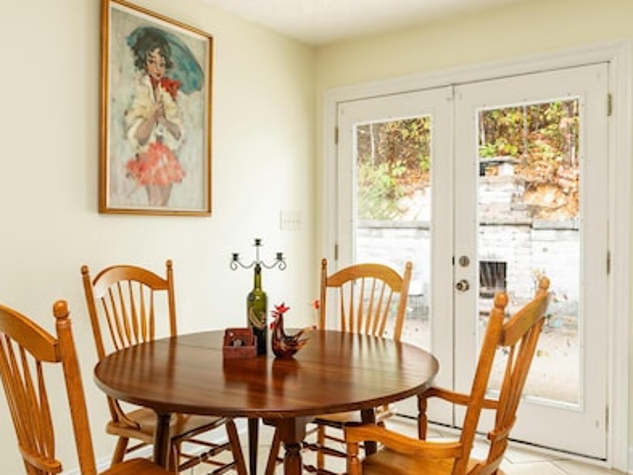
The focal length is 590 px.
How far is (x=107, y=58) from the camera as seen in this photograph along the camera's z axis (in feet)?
8.87

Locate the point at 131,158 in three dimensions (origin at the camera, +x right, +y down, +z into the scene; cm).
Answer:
(-90, -38, 283)

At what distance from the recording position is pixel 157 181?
9.74ft

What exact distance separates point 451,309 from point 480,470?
2009 millimetres

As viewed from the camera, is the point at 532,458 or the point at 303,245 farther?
the point at 303,245

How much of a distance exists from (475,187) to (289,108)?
132 cm

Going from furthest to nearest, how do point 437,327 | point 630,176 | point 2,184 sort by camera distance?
point 437,327 > point 630,176 > point 2,184

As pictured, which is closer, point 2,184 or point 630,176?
point 2,184

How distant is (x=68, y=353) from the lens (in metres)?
1.22

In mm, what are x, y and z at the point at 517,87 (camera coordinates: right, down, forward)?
(1114, -831, 3314)

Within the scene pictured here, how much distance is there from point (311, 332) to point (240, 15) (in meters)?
2.00

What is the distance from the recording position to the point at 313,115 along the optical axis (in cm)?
411

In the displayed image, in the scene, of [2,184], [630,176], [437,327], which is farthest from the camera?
[437,327]

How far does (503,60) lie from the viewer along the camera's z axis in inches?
132

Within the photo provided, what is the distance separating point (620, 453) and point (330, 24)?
2871 mm

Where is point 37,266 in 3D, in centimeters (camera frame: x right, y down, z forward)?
(-119, 12, 247)

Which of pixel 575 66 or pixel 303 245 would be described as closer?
pixel 575 66

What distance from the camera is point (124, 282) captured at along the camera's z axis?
2878 millimetres

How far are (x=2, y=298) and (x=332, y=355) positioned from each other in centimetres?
135

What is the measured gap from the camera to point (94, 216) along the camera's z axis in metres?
2.71

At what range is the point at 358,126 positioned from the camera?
3951 millimetres

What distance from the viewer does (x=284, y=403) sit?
1.55 meters

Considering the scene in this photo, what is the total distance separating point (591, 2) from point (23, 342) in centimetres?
310
